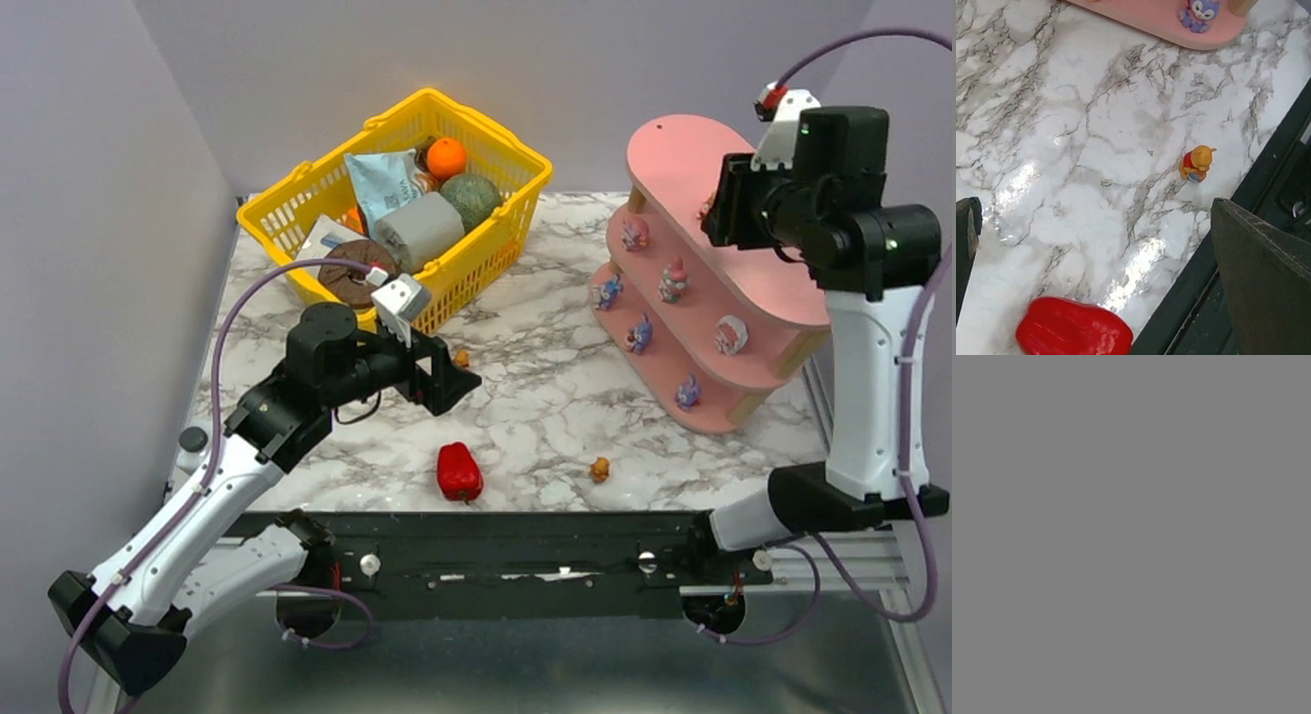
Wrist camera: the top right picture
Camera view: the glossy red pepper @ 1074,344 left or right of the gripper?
left
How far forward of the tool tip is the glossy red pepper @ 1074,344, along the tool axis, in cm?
1.1 cm
